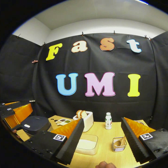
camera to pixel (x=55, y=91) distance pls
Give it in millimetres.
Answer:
963 mm.
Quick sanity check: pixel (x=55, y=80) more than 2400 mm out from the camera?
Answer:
No.
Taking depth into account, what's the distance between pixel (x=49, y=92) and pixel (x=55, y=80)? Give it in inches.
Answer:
8.4 in.
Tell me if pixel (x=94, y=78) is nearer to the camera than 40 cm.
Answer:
No.
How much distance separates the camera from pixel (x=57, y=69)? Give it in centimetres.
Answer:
98.3 cm.
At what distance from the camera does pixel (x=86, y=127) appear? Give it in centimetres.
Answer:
53.9 cm.
